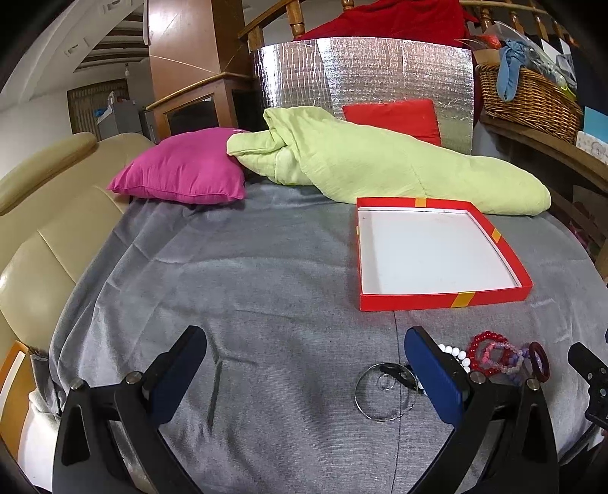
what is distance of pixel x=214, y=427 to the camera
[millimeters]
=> 184 mm
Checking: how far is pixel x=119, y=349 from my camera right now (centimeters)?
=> 25.9 cm
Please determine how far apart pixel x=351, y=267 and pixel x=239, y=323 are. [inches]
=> 7.1 in
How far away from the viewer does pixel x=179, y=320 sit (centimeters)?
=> 30.1 cm
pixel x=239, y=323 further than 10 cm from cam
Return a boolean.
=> true
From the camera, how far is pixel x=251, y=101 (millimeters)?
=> 902 mm
